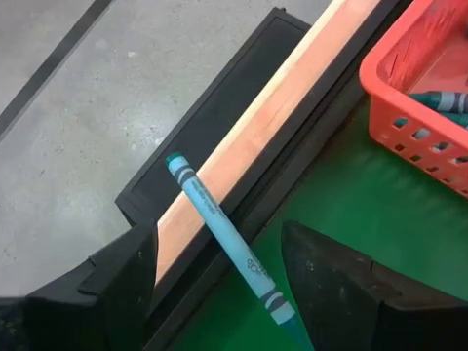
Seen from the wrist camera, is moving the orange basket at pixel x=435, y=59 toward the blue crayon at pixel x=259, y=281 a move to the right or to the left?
left
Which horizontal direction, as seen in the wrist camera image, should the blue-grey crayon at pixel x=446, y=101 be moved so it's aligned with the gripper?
left
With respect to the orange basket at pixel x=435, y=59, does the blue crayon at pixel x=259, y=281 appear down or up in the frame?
down
